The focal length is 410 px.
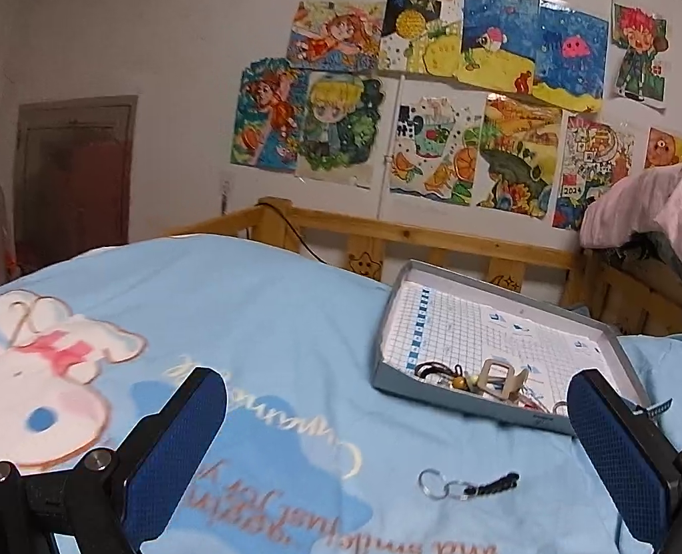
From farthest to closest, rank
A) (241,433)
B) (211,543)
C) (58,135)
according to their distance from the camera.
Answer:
1. (58,135)
2. (241,433)
3. (211,543)

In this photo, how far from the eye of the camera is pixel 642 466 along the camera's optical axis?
0.059 m

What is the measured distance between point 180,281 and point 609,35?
1406mm

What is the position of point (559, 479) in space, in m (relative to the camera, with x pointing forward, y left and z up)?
(0.314, -0.197, -0.195)

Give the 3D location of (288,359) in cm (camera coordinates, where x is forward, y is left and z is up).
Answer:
(39.7, 5.2, -8.0)

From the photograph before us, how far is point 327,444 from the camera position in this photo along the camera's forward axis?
33.1 centimetres

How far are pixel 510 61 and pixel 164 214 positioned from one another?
52.27 inches

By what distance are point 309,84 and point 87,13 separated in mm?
1232

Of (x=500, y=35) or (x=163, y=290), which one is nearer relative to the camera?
(x=163, y=290)

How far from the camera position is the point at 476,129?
1156 millimetres

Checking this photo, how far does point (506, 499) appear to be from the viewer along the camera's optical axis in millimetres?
299

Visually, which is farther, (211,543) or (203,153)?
(203,153)

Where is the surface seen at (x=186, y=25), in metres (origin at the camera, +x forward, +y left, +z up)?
(1.255, 0.611, 0.912)

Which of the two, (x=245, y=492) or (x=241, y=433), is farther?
(x=241, y=433)

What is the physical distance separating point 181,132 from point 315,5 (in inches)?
25.54

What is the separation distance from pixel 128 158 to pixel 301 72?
777 mm

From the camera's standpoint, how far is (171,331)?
38.4 cm

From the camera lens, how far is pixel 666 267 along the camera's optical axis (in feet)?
2.541

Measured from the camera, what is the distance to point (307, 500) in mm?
274

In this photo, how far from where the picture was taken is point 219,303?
1.445ft

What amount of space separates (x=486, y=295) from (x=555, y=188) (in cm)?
78.1

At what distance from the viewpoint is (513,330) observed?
54.8cm

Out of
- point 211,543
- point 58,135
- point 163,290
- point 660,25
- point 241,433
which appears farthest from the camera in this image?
point 58,135
